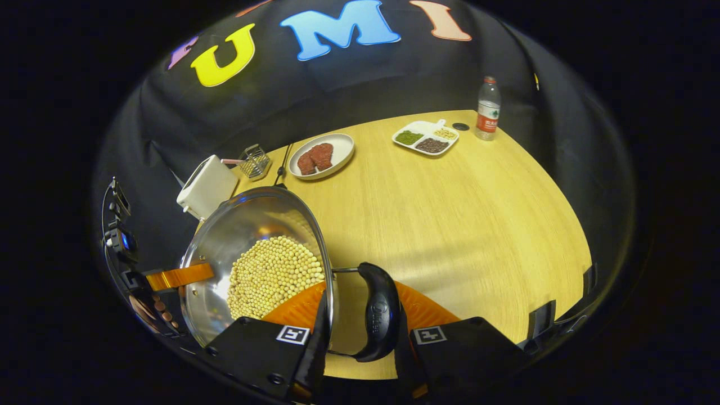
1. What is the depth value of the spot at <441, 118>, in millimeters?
approx. 518 millimeters
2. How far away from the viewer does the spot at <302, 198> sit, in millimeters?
approx. 439 millimeters
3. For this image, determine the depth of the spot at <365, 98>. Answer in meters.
approx. 0.538 meters
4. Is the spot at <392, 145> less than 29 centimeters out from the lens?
no
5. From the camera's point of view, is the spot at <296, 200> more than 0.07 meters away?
yes
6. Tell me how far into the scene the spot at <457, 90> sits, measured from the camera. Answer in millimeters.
approx. 480 millimeters
